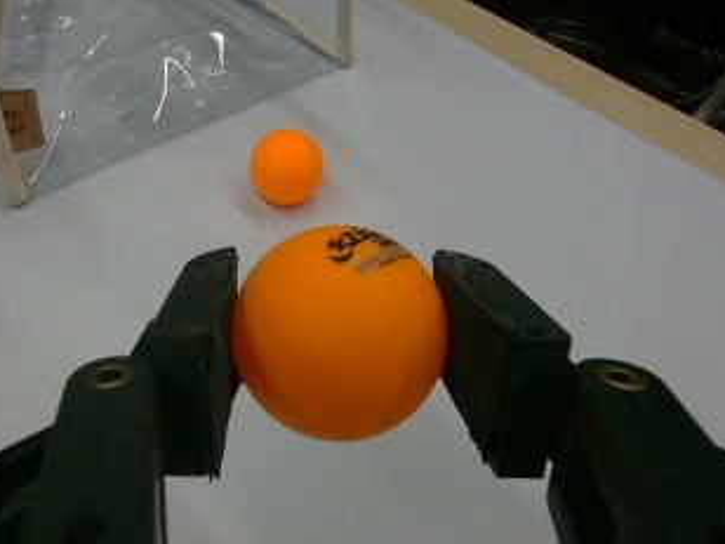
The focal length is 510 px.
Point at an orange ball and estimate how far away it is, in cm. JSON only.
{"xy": [340, 330], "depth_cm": 7.1}
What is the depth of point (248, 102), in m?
0.343
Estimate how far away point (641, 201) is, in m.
0.303
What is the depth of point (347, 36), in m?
0.363
